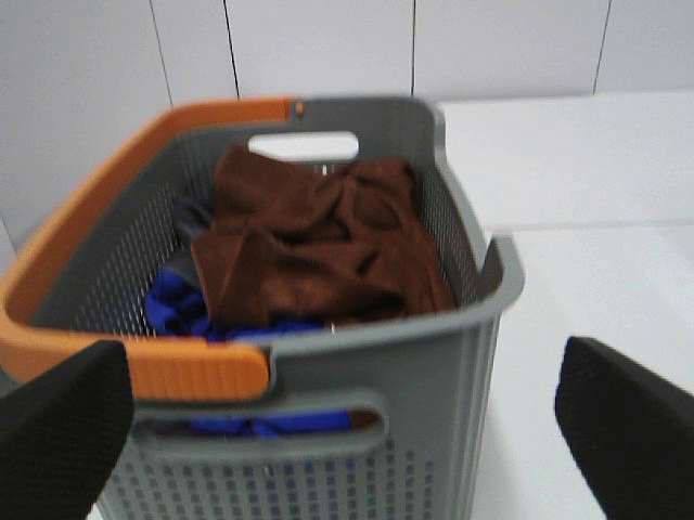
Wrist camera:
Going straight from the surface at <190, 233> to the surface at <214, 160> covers 0.089 metres.
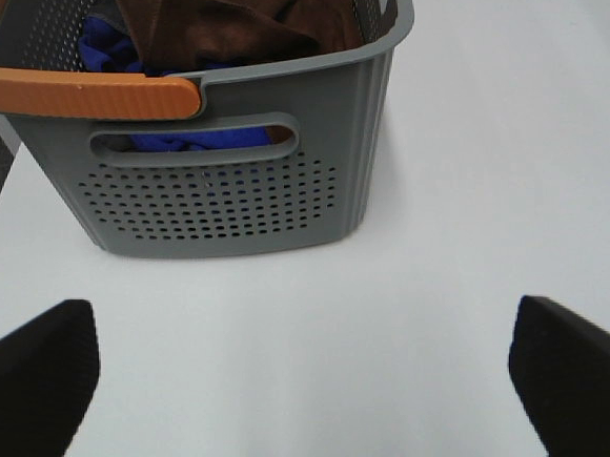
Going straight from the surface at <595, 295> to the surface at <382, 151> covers 0.210 metres.
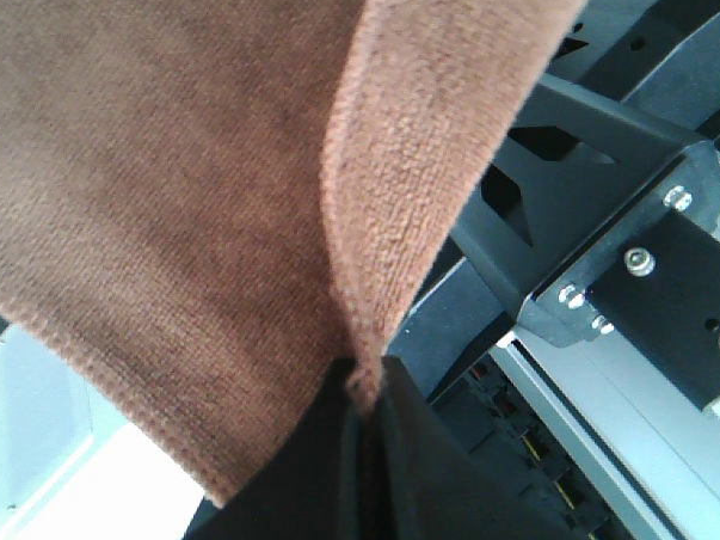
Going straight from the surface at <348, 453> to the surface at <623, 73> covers 0.257 metres.
